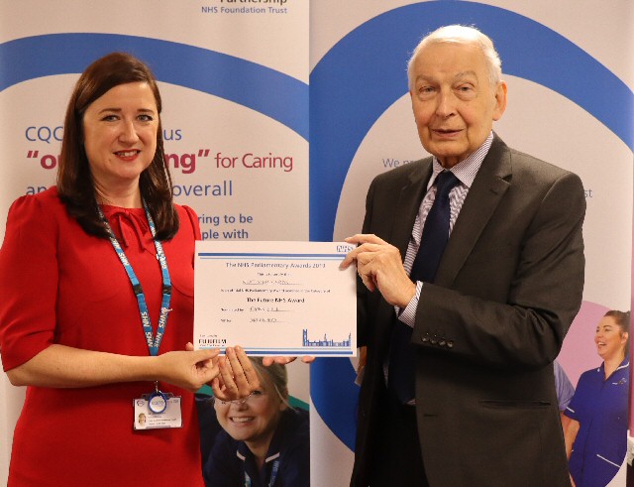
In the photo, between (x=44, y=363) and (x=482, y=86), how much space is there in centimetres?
171

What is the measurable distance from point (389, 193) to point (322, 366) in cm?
122

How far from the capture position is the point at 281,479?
358cm

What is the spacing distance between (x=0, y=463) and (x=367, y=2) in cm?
283

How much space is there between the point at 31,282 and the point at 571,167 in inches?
102

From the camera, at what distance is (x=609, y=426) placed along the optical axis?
366 centimetres

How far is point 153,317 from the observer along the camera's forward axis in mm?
2314

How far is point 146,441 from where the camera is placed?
89.9 inches

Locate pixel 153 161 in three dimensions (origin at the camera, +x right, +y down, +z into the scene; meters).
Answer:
(-0.60, -0.30, 2.62)

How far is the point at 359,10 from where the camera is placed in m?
3.52

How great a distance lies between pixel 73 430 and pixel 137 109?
1048 millimetres

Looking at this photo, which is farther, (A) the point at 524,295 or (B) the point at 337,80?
(B) the point at 337,80

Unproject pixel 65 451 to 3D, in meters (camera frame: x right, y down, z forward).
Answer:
(-0.78, 0.64, 2.23)

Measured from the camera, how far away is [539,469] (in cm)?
238

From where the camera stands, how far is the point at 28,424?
89.9 inches

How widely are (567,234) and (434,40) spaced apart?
2.64ft

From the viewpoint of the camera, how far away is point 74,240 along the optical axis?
226 centimetres

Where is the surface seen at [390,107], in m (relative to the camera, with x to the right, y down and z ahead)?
(0.36, -0.67, 3.56)

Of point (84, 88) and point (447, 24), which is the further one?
point (447, 24)

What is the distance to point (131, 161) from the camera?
2404 millimetres

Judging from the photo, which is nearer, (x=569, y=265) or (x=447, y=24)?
(x=569, y=265)
